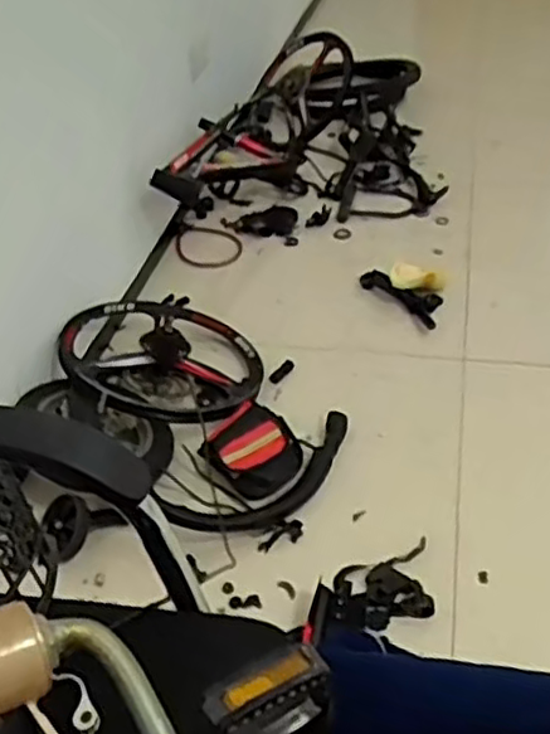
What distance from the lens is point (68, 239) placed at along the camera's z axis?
1.93 meters

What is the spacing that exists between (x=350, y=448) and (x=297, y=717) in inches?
38.83

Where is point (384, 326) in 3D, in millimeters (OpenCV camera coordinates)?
(238, -88, 1700)

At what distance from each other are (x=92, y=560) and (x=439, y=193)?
1.37 meters

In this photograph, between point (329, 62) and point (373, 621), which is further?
point (329, 62)

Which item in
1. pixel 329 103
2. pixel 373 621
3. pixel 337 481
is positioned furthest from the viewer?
pixel 329 103

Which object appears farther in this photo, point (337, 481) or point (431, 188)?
point (431, 188)

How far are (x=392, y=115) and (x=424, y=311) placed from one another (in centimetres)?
84.0

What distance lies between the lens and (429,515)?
1.34m

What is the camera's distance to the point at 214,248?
201.4 centimetres

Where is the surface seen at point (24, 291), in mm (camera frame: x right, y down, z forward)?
(-667, -201, 2033)

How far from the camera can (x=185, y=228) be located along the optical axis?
207.9cm

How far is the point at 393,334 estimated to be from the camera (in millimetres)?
1672

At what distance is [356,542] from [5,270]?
3.935 feet

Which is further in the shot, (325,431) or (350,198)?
(350,198)

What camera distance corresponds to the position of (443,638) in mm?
1172

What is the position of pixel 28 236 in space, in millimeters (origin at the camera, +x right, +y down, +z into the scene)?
(-623, -331, 1925)

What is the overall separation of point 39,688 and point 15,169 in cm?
157.8

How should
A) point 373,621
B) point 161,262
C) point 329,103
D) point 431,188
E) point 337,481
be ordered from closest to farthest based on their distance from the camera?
point 373,621 < point 337,481 < point 161,262 < point 431,188 < point 329,103

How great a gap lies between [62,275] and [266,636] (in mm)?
1523

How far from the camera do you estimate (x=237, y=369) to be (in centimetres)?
167.5

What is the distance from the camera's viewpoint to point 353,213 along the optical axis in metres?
2.04

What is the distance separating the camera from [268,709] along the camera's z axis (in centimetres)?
38.7
